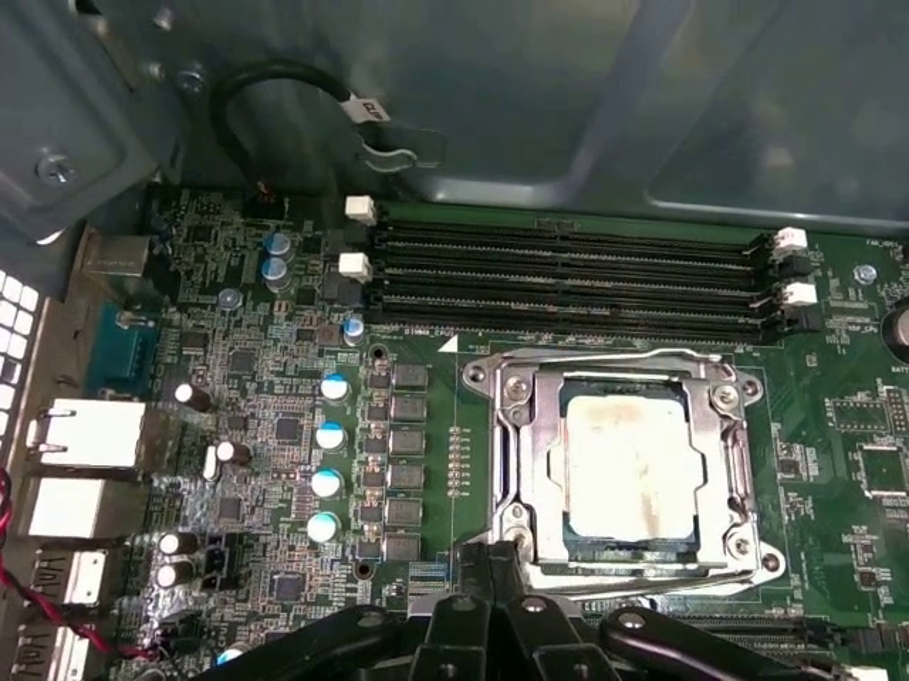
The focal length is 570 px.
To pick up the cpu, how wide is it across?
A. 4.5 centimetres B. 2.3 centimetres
A
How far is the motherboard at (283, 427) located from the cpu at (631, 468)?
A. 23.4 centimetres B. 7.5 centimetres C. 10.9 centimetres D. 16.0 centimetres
C
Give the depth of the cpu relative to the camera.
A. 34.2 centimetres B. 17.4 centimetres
B
